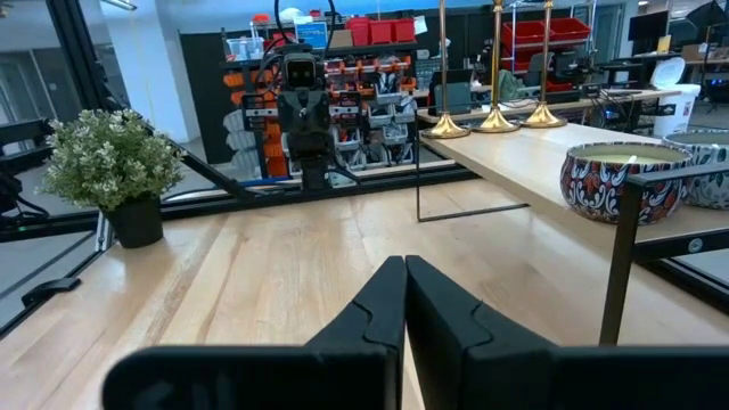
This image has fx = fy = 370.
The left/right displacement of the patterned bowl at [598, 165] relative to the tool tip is 0.11 m to the right.
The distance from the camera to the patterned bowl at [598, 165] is 0.20 m.
